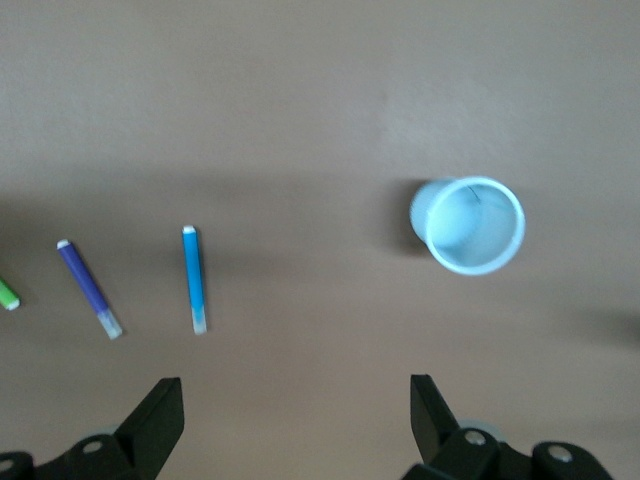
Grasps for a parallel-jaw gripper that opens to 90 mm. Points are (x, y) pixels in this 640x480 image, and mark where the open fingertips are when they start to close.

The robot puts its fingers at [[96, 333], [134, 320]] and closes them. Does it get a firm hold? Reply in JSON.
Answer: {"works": false, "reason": "off_balance"}

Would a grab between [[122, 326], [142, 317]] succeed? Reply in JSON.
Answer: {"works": false, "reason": "misses"}

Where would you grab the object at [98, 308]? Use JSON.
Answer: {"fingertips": [[71, 289], [111, 279]]}

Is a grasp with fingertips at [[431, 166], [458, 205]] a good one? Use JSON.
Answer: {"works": true}

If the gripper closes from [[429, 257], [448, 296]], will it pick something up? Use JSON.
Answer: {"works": false, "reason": "finger_hits_object"}

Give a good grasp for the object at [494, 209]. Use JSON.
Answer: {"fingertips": [[395, 225], [446, 221]]}

